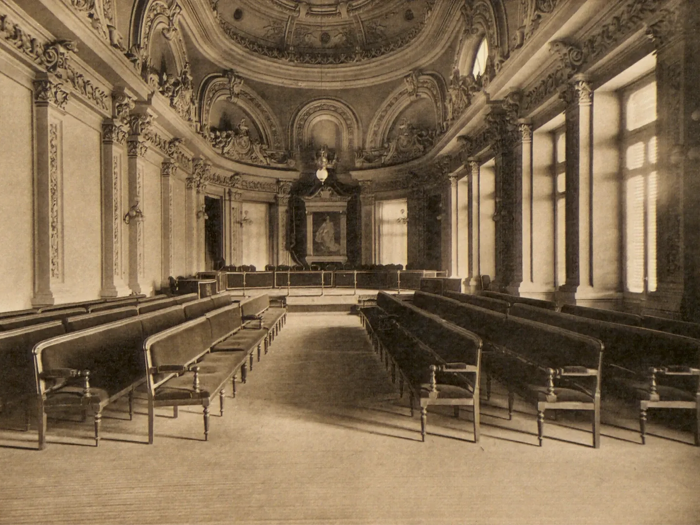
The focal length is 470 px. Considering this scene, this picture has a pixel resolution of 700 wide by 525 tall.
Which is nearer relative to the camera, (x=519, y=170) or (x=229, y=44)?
(x=519, y=170)

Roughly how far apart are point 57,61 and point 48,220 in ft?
8.03

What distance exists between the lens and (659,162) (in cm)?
559

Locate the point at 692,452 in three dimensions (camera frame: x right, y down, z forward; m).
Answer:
(2.40, 1.34, 3.32)

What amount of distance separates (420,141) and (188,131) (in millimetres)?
8474

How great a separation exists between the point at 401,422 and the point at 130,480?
2.11 m

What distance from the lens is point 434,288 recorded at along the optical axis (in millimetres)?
12821

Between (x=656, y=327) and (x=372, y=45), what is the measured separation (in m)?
16.2

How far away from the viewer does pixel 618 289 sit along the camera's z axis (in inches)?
293

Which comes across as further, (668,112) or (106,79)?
(106,79)

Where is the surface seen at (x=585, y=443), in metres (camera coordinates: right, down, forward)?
(1.75, 1.34, 3.50)

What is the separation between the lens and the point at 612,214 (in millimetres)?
7418

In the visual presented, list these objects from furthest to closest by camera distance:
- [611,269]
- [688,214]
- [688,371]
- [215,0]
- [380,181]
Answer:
[380,181] → [215,0] → [611,269] → [688,214] → [688,371]

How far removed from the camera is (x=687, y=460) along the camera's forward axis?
10.5ft

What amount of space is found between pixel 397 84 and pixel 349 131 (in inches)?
108

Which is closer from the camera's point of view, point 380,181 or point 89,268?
point 89,268

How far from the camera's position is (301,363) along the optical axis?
6.33 meters

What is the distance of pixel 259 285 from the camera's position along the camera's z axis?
613 inches

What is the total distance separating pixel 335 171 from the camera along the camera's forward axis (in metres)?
19.7

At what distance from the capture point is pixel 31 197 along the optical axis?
7.00 metres

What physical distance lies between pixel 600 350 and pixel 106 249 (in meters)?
8.81

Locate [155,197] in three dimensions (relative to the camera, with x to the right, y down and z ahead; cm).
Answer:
(-515, -173, 1224)

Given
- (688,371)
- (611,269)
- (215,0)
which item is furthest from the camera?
(215,0)
